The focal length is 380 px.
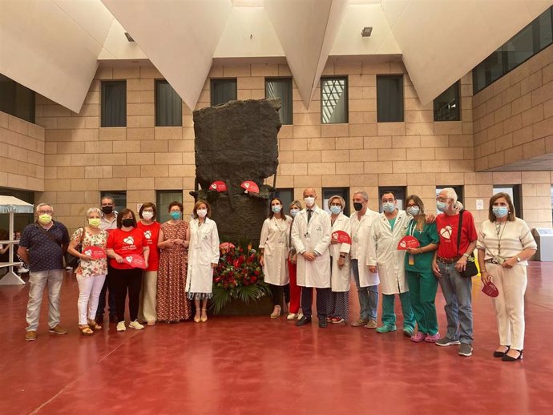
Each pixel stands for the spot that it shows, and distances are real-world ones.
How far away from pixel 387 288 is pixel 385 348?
690 millimetres

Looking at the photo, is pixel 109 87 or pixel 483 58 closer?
pixel 483 58

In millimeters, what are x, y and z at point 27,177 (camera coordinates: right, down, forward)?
(-7104, -858, 10742)

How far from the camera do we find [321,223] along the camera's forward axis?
15.3 ft

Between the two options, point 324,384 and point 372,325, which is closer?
point 324,384

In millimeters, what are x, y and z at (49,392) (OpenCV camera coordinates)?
(-1729, 1406, 2863)

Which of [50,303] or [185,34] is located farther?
[185,34]

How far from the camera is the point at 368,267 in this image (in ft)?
14.4

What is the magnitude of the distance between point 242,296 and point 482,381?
3012mm

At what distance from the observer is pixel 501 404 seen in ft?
8.47

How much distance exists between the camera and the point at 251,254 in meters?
5.33

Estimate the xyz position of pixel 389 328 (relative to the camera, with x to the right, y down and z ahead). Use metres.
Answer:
(1.31, 1.40, 4.37)

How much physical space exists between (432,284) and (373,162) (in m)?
7.97

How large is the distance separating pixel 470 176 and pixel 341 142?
4.04 metres

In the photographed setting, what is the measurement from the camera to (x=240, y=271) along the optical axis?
5.20 metres

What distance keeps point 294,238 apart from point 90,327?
2.67 m

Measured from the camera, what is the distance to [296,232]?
15.6 ft

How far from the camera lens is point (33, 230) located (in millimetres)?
4246

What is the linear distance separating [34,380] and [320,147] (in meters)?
9.57

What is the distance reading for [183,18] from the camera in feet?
29.5

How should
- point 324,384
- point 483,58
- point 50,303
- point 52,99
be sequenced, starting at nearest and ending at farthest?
point 324,384 → point 50,303 → point 483,58 → point 52,99

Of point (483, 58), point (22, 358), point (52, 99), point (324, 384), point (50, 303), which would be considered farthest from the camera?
point (52, 99)

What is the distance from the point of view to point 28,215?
11.5m
